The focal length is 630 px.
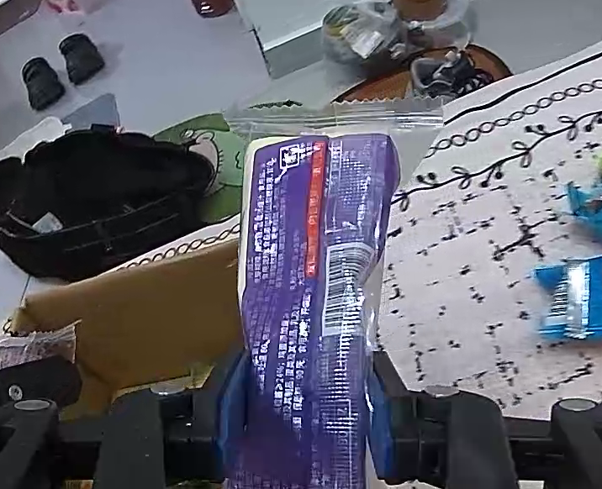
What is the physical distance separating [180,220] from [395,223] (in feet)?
2.35

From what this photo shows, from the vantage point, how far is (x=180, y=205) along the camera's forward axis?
3.440 feet

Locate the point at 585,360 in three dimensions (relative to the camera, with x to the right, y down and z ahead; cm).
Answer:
(13.6, 5.7, 27.6)

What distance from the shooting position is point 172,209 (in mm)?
1036

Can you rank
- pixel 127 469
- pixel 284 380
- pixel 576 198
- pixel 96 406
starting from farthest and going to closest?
1. pixel 96 406
2. pixel 576 198
3. pixel 284 380
4. pixel 127 469

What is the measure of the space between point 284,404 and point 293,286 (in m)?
0.03

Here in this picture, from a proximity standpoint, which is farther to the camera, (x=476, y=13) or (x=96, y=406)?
(x=476, y=13)

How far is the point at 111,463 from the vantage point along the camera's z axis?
7.4 cm

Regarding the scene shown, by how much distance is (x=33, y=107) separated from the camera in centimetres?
166.6

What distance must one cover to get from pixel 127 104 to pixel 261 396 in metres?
1.51

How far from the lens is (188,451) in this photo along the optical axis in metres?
0.09

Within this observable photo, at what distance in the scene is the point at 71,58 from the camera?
1.67 m

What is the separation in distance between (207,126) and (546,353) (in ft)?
3.68

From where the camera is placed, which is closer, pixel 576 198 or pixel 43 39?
pixel 576 198

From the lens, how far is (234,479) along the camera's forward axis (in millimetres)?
122

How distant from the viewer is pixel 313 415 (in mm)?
123

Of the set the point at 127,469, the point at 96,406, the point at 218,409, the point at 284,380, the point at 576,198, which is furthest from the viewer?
the point at 96,406

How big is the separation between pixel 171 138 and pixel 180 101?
5.33 inches

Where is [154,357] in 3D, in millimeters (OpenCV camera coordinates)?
(-83, 64, 346)

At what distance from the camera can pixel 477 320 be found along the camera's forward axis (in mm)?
315

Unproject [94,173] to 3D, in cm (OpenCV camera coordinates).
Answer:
(-35.4, -11.9, 103.2)

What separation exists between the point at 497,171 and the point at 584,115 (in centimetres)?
6.7

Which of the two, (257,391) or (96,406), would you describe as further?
(96,406)
